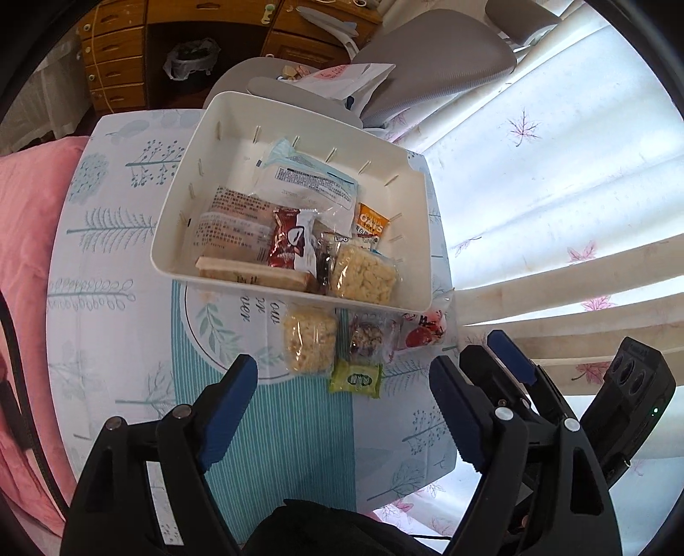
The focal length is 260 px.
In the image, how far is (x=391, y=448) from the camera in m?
0.362

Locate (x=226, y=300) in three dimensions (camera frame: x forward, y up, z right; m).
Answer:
(0.298, -0.012, -0.137)

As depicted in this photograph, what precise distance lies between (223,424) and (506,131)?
0.512 m

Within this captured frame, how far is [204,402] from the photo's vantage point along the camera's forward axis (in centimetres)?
7.8

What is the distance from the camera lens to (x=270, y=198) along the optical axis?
282mm

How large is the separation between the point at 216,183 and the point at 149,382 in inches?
10.65

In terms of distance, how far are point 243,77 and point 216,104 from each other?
546mm

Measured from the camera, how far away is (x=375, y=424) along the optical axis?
1.169 feet

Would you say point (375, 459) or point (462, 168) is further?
point (462, 168)

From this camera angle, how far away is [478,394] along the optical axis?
8.1cm

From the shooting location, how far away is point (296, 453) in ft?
0.980

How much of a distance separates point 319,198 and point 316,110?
221 millimetres

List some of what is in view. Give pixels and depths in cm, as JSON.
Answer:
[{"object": "white basket", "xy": [205, 141], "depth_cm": 26.6}]

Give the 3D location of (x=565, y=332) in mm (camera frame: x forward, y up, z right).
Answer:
(260, -57, 309)

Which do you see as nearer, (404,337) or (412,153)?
(404,337)

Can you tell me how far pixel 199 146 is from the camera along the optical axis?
0.820 feet

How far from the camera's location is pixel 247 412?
11.18 inches

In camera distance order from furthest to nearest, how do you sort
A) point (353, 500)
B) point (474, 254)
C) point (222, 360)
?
point (474, 254), point (353, 500), point (222, 360)
